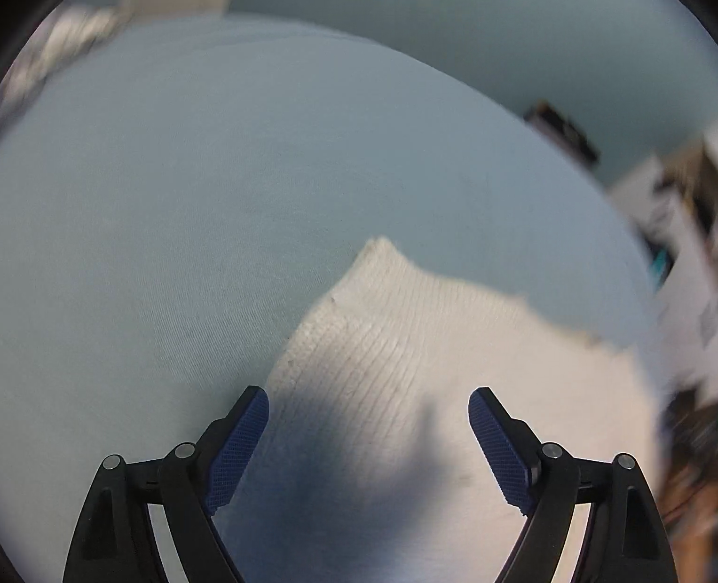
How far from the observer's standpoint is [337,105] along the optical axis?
0.942ft

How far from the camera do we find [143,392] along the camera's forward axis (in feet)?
0.444

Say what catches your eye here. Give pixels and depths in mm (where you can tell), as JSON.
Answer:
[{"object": "blue sheet", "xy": [224, 196], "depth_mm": 202}, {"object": "garment", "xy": [412, 360]}]

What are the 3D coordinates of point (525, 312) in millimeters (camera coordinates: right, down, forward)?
(151, 18, 231)

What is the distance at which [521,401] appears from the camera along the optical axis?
19.5cm

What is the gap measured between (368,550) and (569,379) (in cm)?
24.2

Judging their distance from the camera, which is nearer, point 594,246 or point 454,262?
point 454,262

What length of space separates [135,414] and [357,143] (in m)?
0.298

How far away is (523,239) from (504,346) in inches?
5.35

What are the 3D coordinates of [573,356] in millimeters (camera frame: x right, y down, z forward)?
(226, 65, 238)

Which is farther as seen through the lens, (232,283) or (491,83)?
(491,83)

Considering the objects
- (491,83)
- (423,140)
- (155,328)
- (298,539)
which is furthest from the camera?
(491,83)

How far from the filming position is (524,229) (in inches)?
11.20

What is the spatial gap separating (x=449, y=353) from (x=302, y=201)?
0.527ft

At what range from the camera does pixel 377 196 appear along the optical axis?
24.1cm

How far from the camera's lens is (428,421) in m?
0.172

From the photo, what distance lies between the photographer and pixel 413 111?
1.075ft

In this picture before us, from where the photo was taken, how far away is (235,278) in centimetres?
18.2
